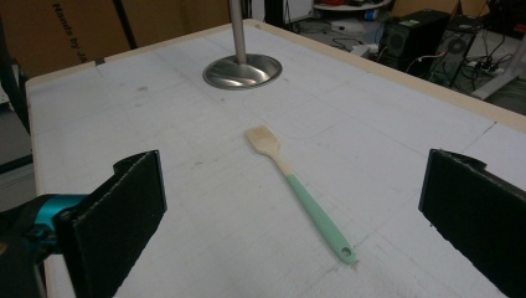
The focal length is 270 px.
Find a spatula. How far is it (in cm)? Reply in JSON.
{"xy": [263, 139], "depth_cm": 33.9}
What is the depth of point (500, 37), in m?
2.12
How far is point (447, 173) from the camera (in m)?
0.07
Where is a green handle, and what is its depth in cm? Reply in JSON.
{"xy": [336, 241], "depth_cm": 23.1}
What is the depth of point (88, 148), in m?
0.36
